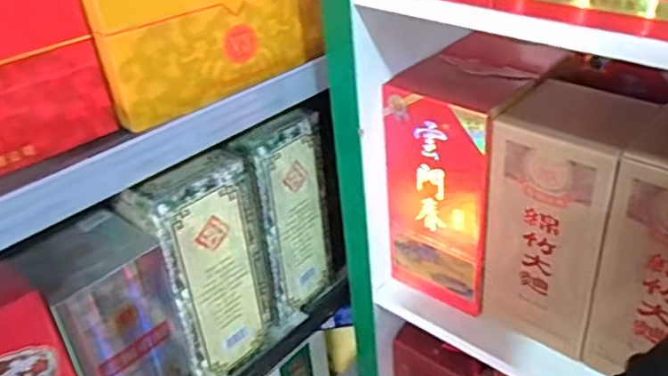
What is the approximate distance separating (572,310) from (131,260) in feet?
1.50

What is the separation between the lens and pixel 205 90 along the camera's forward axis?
2.038 ft

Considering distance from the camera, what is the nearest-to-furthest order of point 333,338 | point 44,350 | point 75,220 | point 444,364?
point 44,350 → point 75,220 → point 444,364 → point 333,338

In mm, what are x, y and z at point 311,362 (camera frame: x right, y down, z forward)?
(-36, 296, 1041)

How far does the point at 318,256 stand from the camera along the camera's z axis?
0.85 metres

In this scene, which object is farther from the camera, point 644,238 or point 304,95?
point 304,95

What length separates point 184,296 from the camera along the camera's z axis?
2.215ft

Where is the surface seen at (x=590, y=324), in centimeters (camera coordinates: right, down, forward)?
(27.2, 14.5, 61.6)

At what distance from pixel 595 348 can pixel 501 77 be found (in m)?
0.31

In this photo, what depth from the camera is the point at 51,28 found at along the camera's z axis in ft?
1.70

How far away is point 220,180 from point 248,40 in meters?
0.15

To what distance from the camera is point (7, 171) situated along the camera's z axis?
536 millimetres

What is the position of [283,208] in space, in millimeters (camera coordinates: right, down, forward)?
(-60, 25, 758)

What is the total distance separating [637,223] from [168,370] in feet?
1.74

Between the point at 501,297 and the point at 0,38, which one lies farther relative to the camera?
the point at 501,297

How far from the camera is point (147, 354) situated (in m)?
0.67

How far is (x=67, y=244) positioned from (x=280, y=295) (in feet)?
0.90

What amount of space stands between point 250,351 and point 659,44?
1.968ft

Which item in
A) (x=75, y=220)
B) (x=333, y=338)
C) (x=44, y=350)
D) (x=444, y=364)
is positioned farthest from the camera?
(x=333, y=338)

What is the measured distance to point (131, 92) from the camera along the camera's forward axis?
570 mm

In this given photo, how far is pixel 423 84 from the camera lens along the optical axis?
643 mm

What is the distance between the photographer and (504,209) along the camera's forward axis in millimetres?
621

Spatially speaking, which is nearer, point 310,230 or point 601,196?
point 601,196
